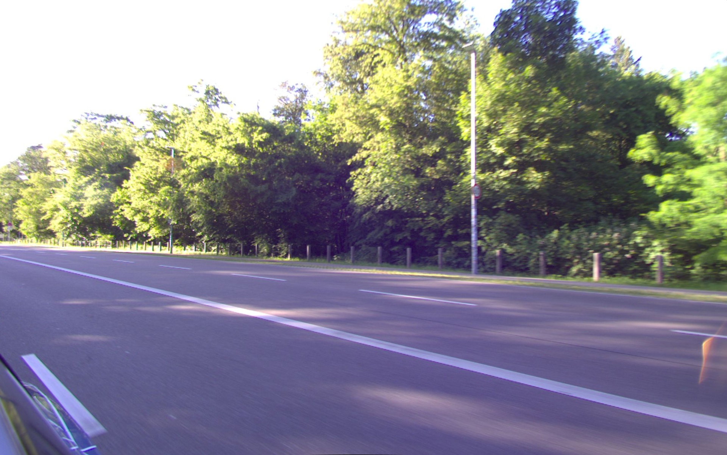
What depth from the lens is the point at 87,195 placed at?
42065 mm

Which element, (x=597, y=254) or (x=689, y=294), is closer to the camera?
(x=689, y=294)

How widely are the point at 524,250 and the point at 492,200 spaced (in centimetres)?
233

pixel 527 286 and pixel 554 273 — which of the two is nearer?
pixel 527 286

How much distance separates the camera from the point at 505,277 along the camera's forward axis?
12.4m

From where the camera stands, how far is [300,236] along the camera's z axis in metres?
23.1

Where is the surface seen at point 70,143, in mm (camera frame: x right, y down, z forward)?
(-36112, -10086, 47559)

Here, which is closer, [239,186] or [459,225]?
[459,225]

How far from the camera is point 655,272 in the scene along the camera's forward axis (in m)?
12.0

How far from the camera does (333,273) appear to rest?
12.9 meters

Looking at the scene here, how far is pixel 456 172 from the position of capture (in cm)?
1785

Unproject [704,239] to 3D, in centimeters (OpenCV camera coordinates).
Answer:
(1021, 38, 1115)

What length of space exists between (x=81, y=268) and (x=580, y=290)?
18.7 metres

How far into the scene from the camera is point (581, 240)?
13.2 m

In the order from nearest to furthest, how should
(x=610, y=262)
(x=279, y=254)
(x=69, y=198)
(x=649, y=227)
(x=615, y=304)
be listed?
(x=615, y=304), (x=610, y=262), (x=649, y=227), (x=279, y=254), (x=69, y=198)

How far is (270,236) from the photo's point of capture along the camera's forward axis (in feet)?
78.0

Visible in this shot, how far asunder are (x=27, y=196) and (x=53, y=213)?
14.2 metres

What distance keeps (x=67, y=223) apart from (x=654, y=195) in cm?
5935

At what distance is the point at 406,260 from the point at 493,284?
26.7 ft

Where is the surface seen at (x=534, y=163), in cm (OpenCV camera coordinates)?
(742, -257, 1586)

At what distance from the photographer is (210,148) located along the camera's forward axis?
85.3ft

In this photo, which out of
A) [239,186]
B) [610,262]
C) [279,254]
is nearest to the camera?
[610,262]

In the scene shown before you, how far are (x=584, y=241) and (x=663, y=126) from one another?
58.6ft
